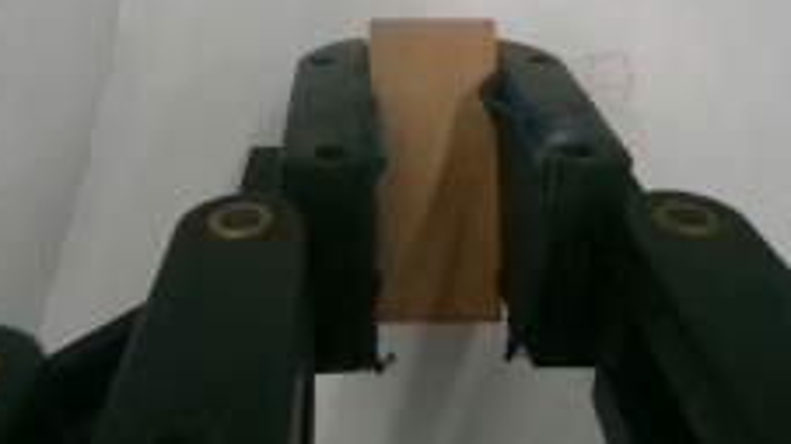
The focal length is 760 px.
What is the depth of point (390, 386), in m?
0.107
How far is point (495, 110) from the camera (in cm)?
9.4
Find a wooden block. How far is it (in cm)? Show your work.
Location: (435, 159)
Endpoints: (431, 17), (438, 318)
Size in pixels = √((438 − 431)² + (318 − 17)²) = 301 px
Real size ≈ 3.9 cm
Depth = focal length × real size ÷ size in pixels = 760 × 3.9 ÷ 301 = 9.8 cm
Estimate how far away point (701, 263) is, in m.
0.070
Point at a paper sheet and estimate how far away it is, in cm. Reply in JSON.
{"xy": [761, 54], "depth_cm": 11.2}
